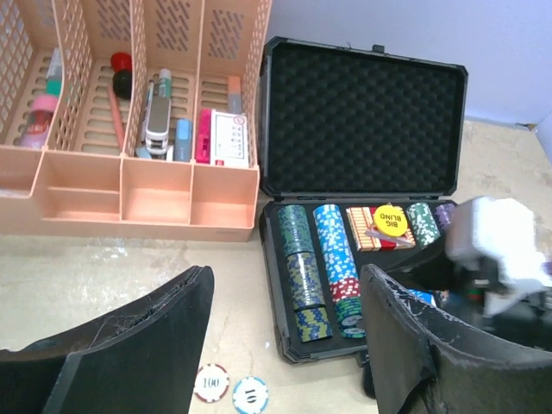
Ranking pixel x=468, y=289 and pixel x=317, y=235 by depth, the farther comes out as pixel x=317, y=235.
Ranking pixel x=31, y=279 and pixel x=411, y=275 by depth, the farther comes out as pixel x=31, y=279.
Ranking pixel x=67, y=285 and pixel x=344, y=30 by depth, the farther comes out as pixel x=344, y=30.
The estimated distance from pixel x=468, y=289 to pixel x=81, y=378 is 26 centimeters.
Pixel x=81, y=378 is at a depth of 6 centimeters.
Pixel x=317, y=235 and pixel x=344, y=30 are 38 centimeters apart.
